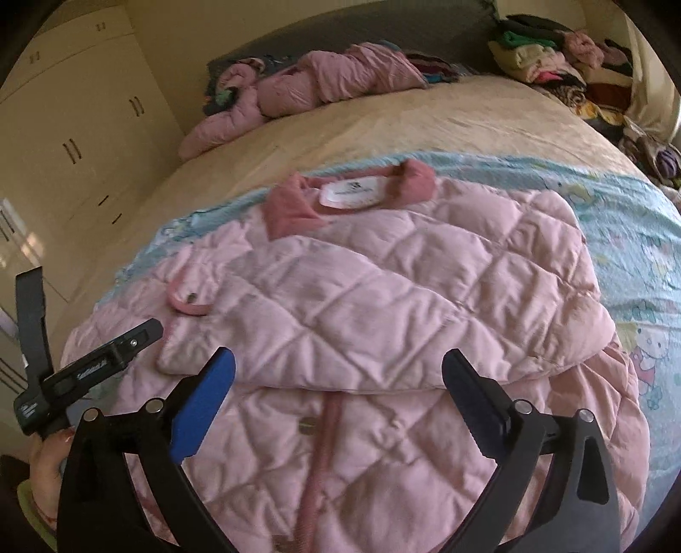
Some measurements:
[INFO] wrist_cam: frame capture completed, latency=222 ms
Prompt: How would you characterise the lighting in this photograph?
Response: The lighting is rather dim, particularly towards the edges of the scene.

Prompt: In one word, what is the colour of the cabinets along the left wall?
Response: White

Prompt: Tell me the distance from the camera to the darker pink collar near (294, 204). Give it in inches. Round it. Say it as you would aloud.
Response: Thirteen inches.

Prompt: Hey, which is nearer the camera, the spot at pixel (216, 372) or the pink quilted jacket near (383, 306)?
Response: The spot at pixel (216, 372).

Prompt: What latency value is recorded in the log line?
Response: The recorded latency is 222 ms.

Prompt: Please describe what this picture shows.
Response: A partly folded pink quilted jacket lies on a light blue printed sheet on a bed, with gripper jaws in the foreground and piles of clothing in the background.

